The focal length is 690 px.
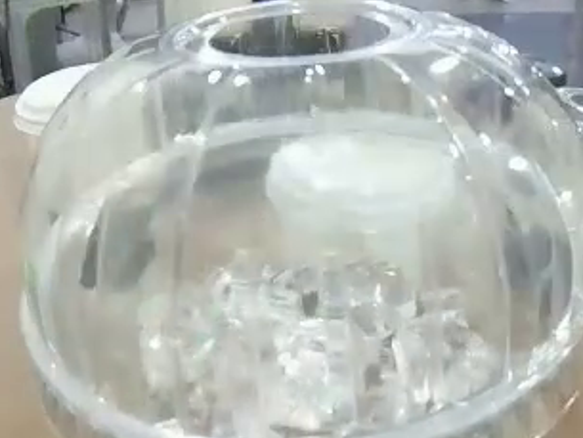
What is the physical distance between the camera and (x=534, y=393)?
83 mm

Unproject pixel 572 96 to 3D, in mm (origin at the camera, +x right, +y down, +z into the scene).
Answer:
(156, -71, 364)

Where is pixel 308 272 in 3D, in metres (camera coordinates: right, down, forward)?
(0.002, 0.006, 0.083)

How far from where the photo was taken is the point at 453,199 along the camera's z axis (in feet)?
0.28

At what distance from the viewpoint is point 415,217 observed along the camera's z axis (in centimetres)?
8.3

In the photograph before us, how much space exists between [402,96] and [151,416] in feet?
0.17

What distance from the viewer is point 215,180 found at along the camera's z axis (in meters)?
0.09

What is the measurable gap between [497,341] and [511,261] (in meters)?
0.01

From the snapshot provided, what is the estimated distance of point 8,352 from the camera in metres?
0.46

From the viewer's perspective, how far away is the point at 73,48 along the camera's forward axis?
2.82 meters

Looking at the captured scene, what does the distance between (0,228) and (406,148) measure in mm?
589

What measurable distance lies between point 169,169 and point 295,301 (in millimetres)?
24

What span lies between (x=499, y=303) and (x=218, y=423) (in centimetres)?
3.8

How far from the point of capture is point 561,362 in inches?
3.31

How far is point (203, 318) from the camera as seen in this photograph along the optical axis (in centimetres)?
8.4

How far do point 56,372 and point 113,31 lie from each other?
278.3cm

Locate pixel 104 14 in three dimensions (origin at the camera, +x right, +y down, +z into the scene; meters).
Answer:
(-0.722, -0.764, 2.489)

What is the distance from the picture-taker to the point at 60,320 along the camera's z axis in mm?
88
